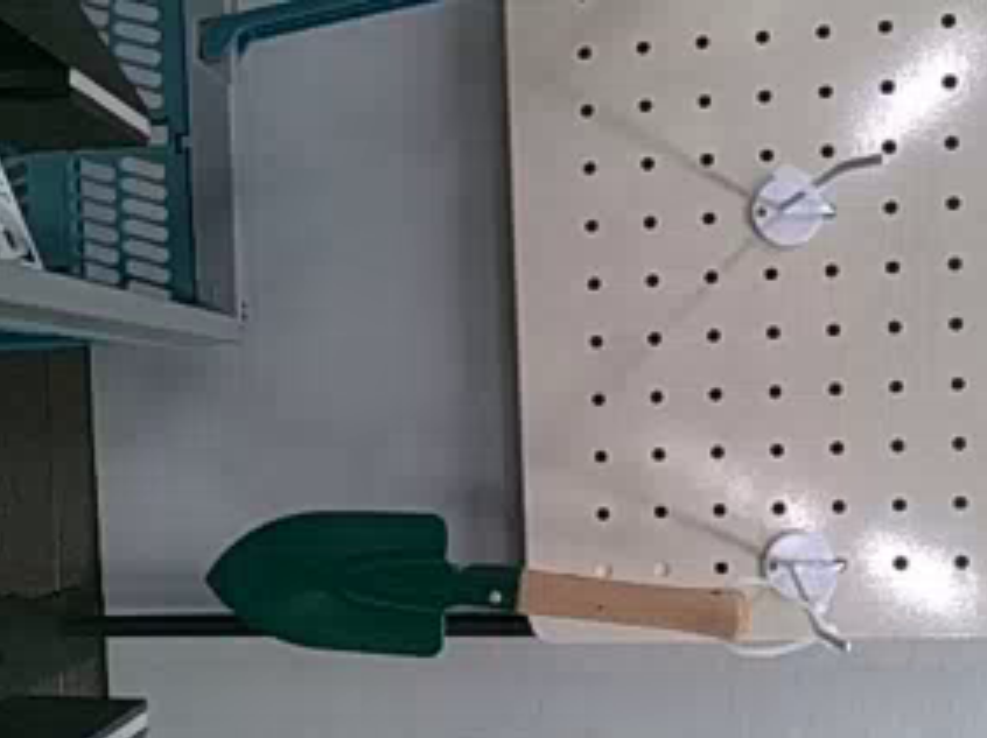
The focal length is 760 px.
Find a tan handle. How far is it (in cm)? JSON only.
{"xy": [708, 613], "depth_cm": 29.5}
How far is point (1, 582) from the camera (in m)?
0.376
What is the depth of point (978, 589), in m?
0.367
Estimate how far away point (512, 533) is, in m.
0.419
